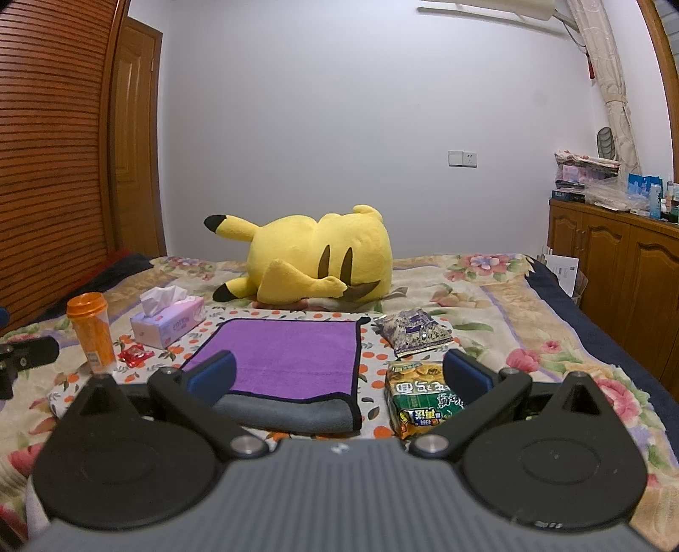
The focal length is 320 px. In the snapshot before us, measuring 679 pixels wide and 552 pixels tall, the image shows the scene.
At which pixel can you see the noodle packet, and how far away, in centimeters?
(418, 396), 35.5 centimeters

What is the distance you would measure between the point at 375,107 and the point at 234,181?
3.219 ft

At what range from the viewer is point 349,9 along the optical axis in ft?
4.652

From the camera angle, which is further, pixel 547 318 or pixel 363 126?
pixel 363 126

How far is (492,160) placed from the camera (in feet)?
5.283

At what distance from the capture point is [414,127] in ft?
5.327

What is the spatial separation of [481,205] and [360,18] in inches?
54.59

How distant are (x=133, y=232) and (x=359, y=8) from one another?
1999 mm

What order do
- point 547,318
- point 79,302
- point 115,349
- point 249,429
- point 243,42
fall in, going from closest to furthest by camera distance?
point 249,429
point 79,302
point 115,349
point 547,318
point 243,42

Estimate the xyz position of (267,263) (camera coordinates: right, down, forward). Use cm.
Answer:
(-18.3, -3.8, 77.2)

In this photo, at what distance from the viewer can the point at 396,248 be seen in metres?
1.850

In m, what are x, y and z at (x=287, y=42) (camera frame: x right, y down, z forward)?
(-0.331, -1.473, 1.529)

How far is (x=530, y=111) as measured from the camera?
1469 mm

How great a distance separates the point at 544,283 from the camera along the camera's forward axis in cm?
84.9

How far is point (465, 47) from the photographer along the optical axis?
1411 millimetres

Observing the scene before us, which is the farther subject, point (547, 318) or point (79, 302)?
point (547, 318)

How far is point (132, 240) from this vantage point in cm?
165.3

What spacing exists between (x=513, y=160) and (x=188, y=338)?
6.135 feet
